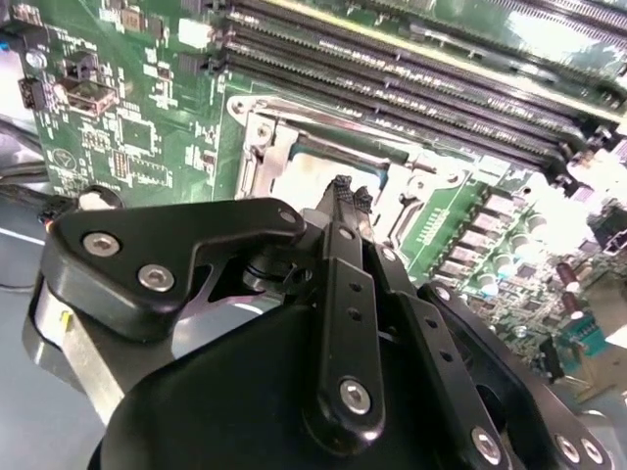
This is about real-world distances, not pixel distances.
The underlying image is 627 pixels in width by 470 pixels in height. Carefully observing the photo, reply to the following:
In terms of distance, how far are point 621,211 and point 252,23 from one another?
0.17 m

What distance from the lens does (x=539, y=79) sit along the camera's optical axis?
133 millimetres

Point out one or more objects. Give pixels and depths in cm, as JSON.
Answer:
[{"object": "cpu", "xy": [299, 180], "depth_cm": 17.0}, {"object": "cover", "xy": [266, 147], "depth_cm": 16.5}]

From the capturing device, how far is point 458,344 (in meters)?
0.10

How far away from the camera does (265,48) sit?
0.459 feet

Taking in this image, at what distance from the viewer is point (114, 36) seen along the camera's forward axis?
0.15 m

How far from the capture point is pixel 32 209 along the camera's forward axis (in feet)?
0.80

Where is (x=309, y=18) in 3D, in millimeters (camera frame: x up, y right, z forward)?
(73, -1, 131)

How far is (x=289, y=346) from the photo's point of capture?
3.00 inches

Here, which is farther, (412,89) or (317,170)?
(317,170)

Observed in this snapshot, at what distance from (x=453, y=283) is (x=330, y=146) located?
0.10 m

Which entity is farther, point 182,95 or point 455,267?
point 455,267

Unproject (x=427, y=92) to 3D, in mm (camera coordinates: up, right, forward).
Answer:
(51, 42, 142)

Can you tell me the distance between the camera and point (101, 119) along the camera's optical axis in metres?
0.18

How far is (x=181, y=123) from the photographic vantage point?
0.17 meters

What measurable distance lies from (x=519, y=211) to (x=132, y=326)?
16.1 centimetres

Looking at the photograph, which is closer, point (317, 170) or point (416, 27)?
point (416, 27)
